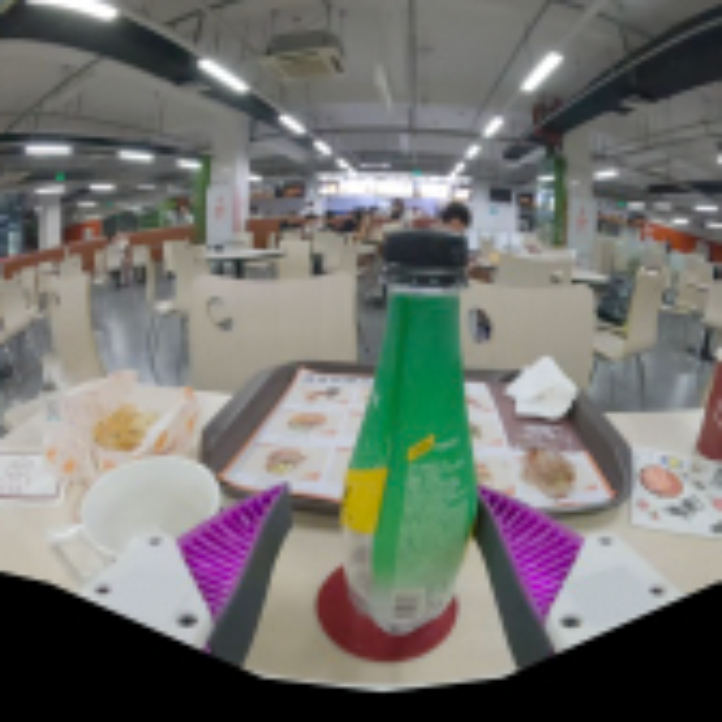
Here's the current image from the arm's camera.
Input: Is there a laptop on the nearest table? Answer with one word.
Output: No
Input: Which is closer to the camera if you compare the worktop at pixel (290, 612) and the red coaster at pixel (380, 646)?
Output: the red coaster
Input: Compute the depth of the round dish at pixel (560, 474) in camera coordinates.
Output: 307 millimeters
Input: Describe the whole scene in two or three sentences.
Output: A gripper with purple ribbed fingers is positioned around a green-labelled bottle with a black cap, which stands on a round red coaster. On the pale table are also a white cup, a dark tray with a printed liner, and some food in a paper wrapper. Behind it is a large cafeteria-like room with many cream chairs, tables and long ceiling lights.
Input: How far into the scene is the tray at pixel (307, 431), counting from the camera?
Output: 393 millimeters
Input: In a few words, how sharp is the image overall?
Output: Soft and slightly blurry
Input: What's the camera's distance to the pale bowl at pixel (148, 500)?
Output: 197 millimeters
